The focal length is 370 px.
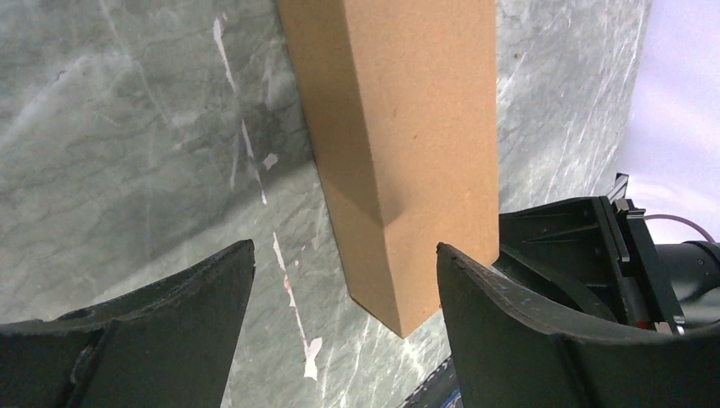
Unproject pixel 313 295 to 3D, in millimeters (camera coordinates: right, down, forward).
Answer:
(-27, 53, 220)

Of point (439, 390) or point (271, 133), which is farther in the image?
point (439, 390)

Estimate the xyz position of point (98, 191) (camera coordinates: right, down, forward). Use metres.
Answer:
(-0.096, -0.005, 0.134)

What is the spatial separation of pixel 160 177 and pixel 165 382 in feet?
0.295

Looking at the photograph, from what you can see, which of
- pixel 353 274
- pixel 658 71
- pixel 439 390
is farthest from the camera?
pixel 658 71

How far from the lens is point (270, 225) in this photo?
0.613 feet

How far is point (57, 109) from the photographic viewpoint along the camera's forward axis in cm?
12.0

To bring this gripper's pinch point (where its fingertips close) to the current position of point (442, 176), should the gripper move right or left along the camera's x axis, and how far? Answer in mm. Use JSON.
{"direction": "right", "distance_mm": 48}

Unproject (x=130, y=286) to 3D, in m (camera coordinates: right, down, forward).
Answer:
(-0.094, 0.033, 0.150)

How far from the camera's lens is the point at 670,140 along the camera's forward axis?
57.7cm

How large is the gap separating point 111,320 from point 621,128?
2.187 feet

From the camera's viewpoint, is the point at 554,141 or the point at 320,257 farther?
the point at 554,141

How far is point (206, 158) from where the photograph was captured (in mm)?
156

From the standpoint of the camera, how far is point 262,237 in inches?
7.31

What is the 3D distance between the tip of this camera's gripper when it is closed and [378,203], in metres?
0.026

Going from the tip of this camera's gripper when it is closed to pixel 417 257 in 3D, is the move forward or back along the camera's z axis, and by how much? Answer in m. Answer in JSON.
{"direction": "forward", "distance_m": 0.038}

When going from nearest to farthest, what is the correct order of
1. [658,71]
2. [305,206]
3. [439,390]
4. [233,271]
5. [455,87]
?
[233,271]
[455,87]
[305,206]
[439,390]
[658,71]

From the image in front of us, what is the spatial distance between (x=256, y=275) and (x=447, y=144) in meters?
0.117

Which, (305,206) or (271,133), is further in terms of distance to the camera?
(305,206)

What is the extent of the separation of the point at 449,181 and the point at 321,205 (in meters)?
0.071

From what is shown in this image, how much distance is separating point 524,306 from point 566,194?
44.5 centimetres

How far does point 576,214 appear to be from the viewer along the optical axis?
253 millimetres

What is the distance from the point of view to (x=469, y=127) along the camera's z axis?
186 mm

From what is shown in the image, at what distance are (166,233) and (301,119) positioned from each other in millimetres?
81

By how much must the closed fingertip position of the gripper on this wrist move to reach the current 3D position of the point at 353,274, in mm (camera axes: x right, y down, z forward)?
(3, 23, 69)

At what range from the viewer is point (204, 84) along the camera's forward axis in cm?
14.8

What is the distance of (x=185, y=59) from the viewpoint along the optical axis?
0.141m
